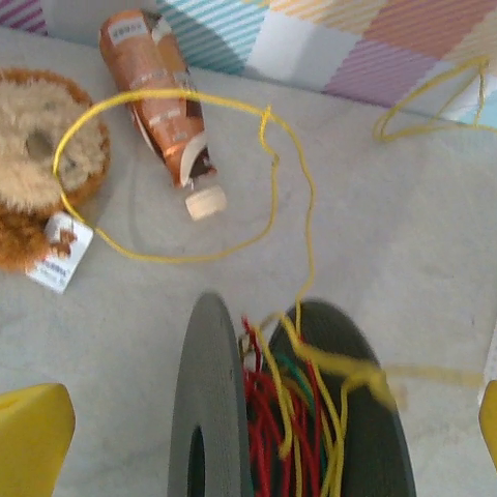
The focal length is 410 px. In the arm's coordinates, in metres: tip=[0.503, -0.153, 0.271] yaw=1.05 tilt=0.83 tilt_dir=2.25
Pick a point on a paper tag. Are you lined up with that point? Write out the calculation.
Paper tag: at (54, 273)
Spot straight below the gripper: (159, 385)
Error right in the image ≈ -0.082 m
Error up in the image ≈ 0.079 m
Image right, in the arm's axes = (cos(yaw), sin(yaw)) = (cos(1.05), sin(1.05)) = (0.498, 0.867)
Image up, in the arm's axes = (-sin(yaw), cos(yaw)) = (-0.867, 0.498)
Move = error right × image right + error up × image up = -0.082 × (0.498, 0.867) + 0.079 × (-0.867, 0.498) = (-0.109, -0.032) m
New position = tip + move = (0.503, -0.153) + (-0.109, -0.032) = (0.394, -0.185) m
Distance to move = √((-0.109)² + (-0.032)²) = 0.114 m
Lined up (within 0.02 m)? 0.114 ≥ 0.02, so no
